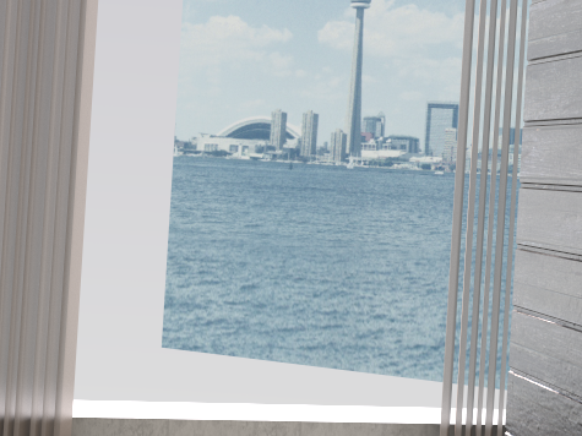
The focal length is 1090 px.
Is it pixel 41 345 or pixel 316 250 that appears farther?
pixel 316 250

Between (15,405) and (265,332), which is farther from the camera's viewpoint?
(265,332)

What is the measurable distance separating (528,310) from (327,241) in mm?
30230

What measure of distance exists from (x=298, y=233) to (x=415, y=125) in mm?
4735

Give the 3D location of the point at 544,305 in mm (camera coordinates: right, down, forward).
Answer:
(488, 167, 2150)

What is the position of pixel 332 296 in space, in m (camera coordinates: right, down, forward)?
(1.21, 2.32, 32.46)

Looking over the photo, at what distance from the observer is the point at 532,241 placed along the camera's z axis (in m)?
2.21

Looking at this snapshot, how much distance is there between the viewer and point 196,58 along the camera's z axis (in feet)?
110

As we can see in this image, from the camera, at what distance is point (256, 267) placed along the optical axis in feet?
109

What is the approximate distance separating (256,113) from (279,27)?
8.82 ft

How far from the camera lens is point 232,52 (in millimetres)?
33092

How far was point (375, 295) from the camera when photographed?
1264 inches

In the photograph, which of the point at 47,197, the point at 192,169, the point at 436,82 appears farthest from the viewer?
the point at 192,169

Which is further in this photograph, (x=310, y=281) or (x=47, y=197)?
(x=310, y=281)

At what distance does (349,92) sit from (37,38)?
2994cm

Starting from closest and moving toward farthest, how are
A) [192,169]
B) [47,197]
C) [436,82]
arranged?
[47,197], [436,82], [192,169]

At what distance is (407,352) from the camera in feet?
105

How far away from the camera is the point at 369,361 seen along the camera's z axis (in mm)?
32214

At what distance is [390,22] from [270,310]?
929 cm

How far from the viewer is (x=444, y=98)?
3142cm

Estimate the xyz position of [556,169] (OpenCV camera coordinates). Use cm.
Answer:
(51, -9, 212)

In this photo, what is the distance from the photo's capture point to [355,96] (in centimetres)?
3212

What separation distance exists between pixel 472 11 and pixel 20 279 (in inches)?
50.6
